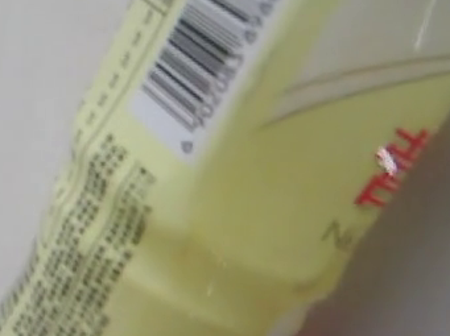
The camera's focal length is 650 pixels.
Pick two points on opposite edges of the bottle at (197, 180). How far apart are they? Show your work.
Actual span: about 5.7 cm
Edge pixels: (85, 102), (338, 278)
Span in the image = sqrt((338 - 85)^2 + (278 - 102)^2) = 308 px
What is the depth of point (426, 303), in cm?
14.3
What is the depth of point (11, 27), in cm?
20.6
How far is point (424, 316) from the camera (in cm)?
14.4
